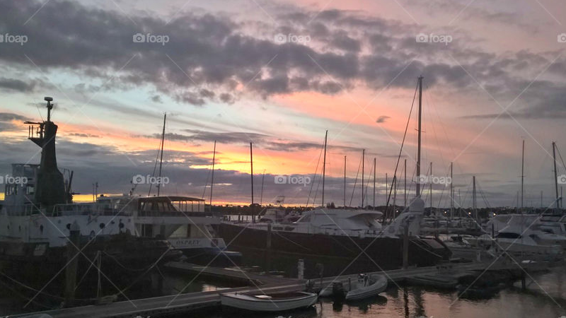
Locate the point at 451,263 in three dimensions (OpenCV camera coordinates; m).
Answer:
(13.31, 8.34, 39.07)

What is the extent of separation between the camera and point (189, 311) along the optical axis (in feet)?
69.1

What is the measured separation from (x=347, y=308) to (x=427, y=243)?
63.2ft

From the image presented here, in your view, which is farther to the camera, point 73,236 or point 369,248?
point 369,248

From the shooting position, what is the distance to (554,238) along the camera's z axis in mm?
49414

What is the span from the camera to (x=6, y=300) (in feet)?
80.9

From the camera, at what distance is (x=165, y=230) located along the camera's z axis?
38941 mm

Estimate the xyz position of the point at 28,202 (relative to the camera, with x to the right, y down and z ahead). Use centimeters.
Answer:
(-1612, 277, 3100)

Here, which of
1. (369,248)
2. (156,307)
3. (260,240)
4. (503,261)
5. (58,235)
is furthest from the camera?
(260,240)

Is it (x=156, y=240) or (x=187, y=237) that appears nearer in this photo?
(x=156, y=240)

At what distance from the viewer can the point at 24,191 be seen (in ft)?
103

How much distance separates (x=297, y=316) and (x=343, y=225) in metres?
25.7

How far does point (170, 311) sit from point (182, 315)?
1.99 ft

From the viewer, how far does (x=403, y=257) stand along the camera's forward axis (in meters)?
36.6

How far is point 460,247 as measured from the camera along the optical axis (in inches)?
2073

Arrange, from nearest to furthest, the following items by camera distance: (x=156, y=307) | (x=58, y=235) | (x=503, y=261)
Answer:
(x=156, y=307) < (x=58, y=235) < (x=503, y=261)

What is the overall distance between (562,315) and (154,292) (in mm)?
21364

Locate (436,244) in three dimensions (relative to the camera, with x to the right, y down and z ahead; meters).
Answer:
(13.26, 7.36, 42.48)

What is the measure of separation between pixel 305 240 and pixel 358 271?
11.2 metres

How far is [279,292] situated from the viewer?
24.0 meters

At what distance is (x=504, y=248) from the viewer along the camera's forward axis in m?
47.6

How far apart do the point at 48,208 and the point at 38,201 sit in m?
1.48
